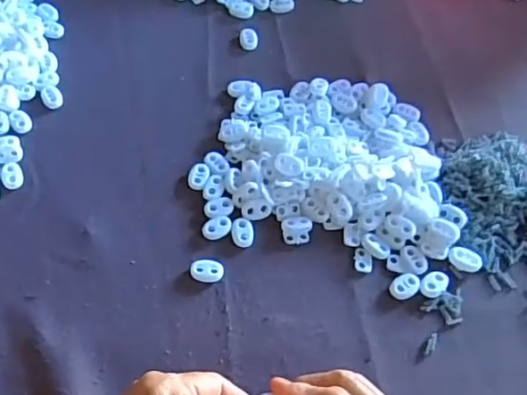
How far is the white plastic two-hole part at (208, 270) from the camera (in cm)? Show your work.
Edges: (189, 271), (224, 271)
Physical span ≈ 2.4 cm
Apparent span = 224 - 189 = 35 px
Focal length ≈ 580 px
Depth = focal length · physical span / apparent span = 580 · 2.4 / 35 = 39.8 cm
